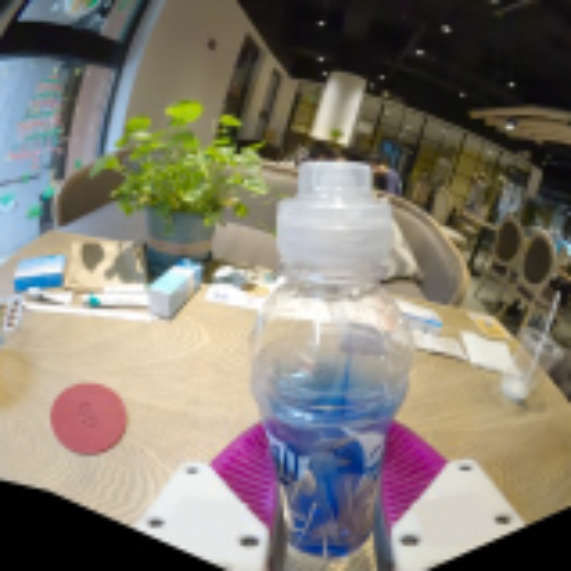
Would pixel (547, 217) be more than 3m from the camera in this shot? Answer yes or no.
yes
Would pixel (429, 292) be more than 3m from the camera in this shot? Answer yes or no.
no
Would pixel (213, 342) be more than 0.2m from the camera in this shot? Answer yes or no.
yes
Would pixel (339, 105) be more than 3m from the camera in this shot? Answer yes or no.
yes
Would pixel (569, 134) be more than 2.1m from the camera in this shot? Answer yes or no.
yes
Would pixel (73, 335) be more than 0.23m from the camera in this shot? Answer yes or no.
yes
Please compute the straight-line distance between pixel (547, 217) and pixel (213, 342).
Around 7.42m, point to point.
